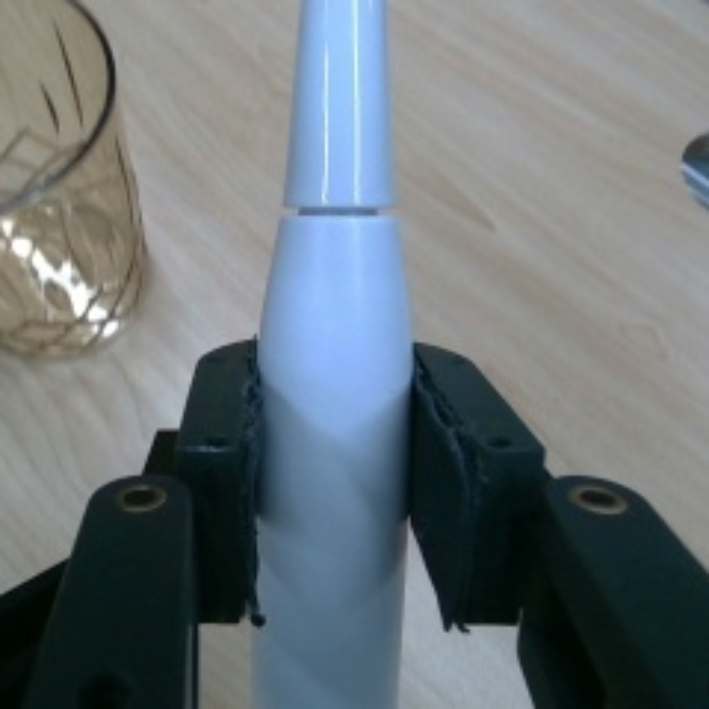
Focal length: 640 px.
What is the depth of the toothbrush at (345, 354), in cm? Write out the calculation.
Actual span ≈ 2.2 cm
Edges: (258, 353), (411, 355)
Apparent span = sqrt((411 - 258)^2 + (355 - 353)^2) = 153 px
Depth = focal length * actual span / apparent span = 640 * 2.2 / 153 = 9.2 cm
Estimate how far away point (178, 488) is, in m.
0.071
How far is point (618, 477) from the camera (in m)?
0.232
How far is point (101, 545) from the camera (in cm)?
6.2
